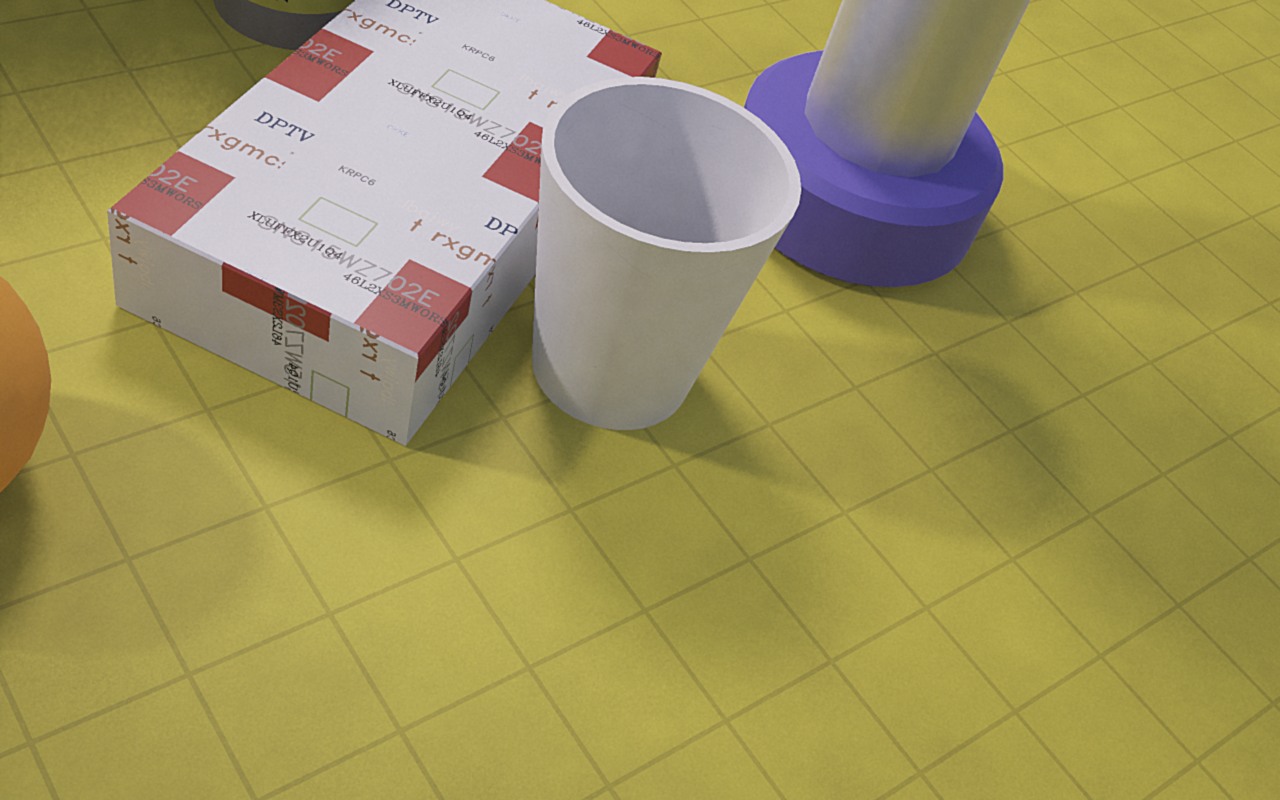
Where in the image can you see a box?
(366, 201)

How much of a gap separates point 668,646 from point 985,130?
0.225 metres

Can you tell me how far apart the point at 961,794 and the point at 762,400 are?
12.9cm

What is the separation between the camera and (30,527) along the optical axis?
334mm

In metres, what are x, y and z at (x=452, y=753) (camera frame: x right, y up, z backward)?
(-0.043, -0.081, -0.319)

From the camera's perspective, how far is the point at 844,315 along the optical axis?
1.466 feet

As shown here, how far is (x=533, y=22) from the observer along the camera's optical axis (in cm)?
45.2

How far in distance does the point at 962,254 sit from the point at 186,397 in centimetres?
25.3

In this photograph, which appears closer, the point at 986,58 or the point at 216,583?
the point at 216,583

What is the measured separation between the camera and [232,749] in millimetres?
308

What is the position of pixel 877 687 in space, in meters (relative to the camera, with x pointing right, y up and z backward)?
(0.061, -0.074, -0.356)

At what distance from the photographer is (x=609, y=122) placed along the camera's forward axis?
1.225ft

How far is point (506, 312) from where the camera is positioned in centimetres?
41.5

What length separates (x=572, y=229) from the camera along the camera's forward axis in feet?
1.112

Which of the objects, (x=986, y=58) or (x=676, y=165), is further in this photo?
(x=986, y=58)

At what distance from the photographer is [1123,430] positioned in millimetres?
440

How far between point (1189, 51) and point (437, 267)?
400 mm

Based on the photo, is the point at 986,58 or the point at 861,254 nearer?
the point at 986,58
